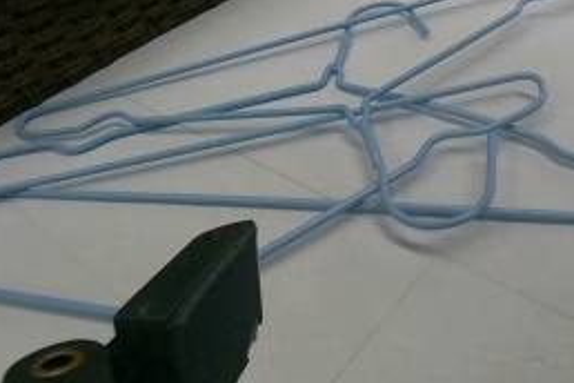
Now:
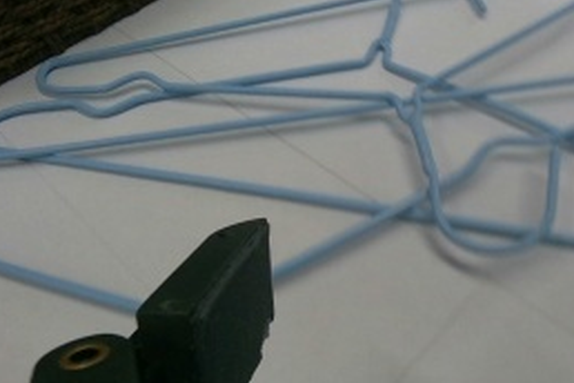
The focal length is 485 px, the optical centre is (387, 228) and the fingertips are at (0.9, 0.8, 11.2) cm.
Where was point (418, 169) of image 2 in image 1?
[369, 167]
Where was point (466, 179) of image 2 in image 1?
[412, 171]
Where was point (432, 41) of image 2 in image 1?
[380, 61]
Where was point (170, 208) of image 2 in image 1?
[139, 224]
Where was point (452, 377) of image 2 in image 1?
[408, 343]
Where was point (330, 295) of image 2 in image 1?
[289, 283]
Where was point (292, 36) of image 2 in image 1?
[252, 70]
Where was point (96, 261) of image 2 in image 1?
[69, 278]
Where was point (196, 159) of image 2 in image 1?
[164, 180]
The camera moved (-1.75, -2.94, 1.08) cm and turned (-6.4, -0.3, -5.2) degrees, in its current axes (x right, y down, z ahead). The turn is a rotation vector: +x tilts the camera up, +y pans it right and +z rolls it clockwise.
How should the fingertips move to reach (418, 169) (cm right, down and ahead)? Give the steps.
Match in image 1: (369, 167)
Lens distortion: small
With the camera's turn undone = (369, 167) rotated by (6.4, 0.3, 5.2) degrees = (379, 110)
Disparity in y = 110 - 169 = -59 px
Pixels from centre = 110 - 228 = -118 px
Depth = (focal length · move down - pixels from centre · move ahead) / disparity = (485 · (-2.94) - (-118) · 1.08) / (-59) = (-1425.9 - (-127.44)) / (-59) = -1298.46 / (-59) = 22.0 cm
Right of the camera = (x - centre x) · depth / focal length = (418 - 387) · 22.0 / 485 = 1.4 cm
Down from the camera = (y - centre y) · depth / focal length = (169 - 228) · 22.0 / 485 = -2.7 cm
From the fingertips = (right, down, depth) - fingertips = (1.4, -2.7, 22.0) - (0.9, 0.8, 11.2) = (0.5, -3.5, 10.8) cm
Would the fingertips close on that exact spot? no
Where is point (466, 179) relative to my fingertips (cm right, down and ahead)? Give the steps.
Match in image 1: (412, 171)
Lens distortion: small
With the camera's turn undone = (412, 171) rotated by (6.4, 0.3, 5.2) degrees = (423, 118)
Disparity in y = 118 - 179 = -61 px
Pixels from centre = 118 - 228 = -110 px
Depth = (focal length · move down - pixels from centre · move ahead) / disparity = (485 · (-2.94) - (-110) · 1.08) / (-61) = (-1425.9 - (-118.8)) / (-61) = -1307.1 / (-61) = 21.4 cm
Right of the camera = (x - centre x) · depth / focal length = (466 - 387) · 21.4 / 485 = 3.5 cm
Down from the camera = (y - centre y) · depth / focal length = (179 - 228) · 21.4 / 485 = -2.2 cm
From the fingertips = (right, down, depth) - fingertips = (3.5, -2.2, 21.4) - (0.9, 0.8, 11.2) = (2.6, -3.0, 10.2) cm
Would the fingertips close on that exact spot? no
